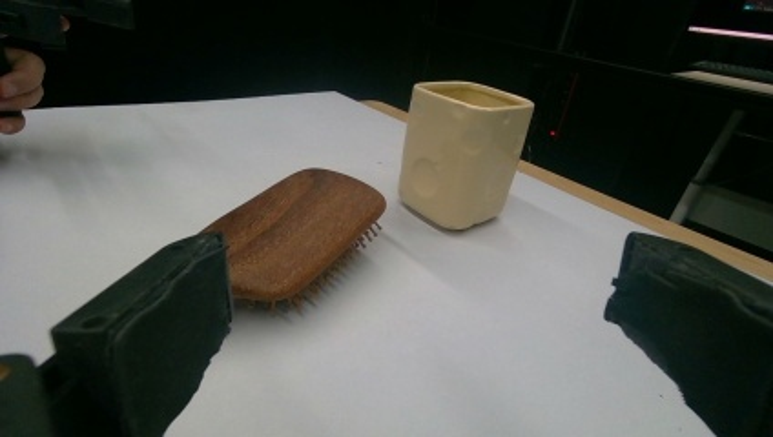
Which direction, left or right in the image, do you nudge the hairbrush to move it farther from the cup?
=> left
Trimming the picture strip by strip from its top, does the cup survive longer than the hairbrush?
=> no
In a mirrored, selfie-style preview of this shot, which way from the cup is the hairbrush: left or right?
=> right
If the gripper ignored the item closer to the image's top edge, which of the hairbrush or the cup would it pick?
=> the hairbrush
